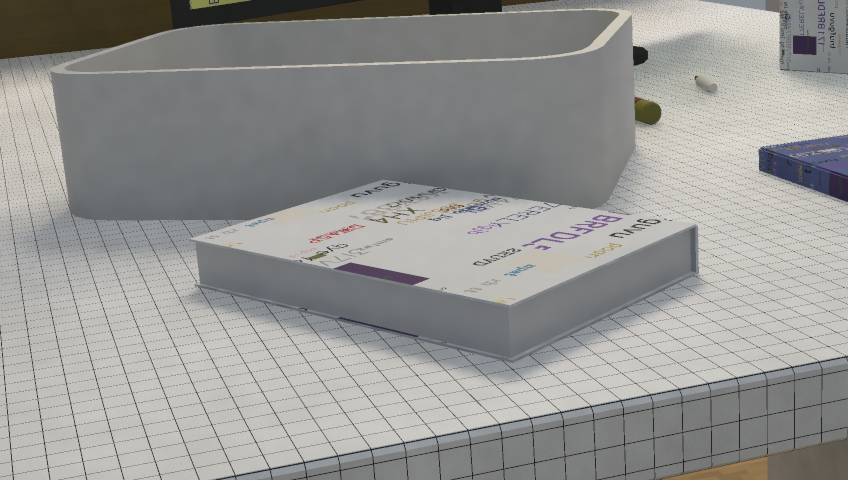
larger camera distance the plug at (706, 83) or the spot at pixel (228, 70):
plug at (706, 83)
depth reading for the book at (450, 264) (centimetres):
51.6
range to the spot at pixel (63, 471) (centimetres):
41.0
the bin at (348, 112) z distance from camera (centimetres):
65.9
estimated 3D distance, the spot at pixel (413, 316) to the book at (450, 264) (centimetres):
2.8
